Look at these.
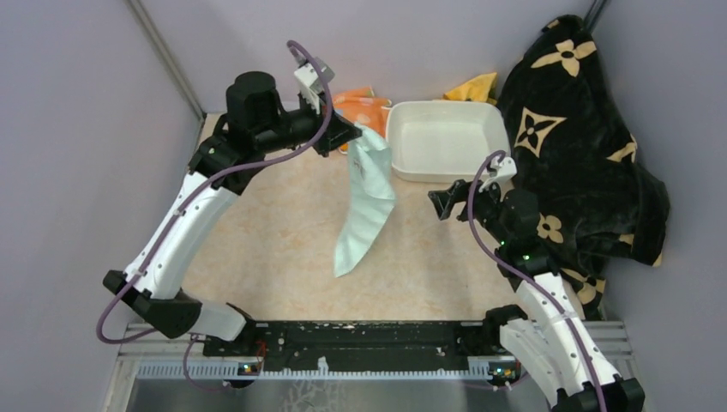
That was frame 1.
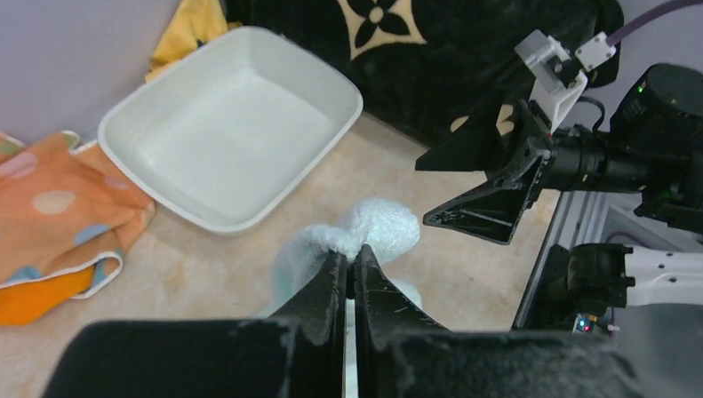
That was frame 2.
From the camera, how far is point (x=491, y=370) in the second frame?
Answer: It's 3.1 centimetres away.
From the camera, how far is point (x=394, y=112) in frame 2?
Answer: 66.7 centimetres.
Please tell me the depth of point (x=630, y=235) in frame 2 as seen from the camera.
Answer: Roughly 73.0 centimetres from the viewpoint.
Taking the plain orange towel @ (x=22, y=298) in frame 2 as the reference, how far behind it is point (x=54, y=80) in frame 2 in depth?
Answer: About 8.2 centimetres further away.
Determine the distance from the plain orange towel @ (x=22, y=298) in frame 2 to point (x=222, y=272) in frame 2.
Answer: Around 22.8 centimetres.
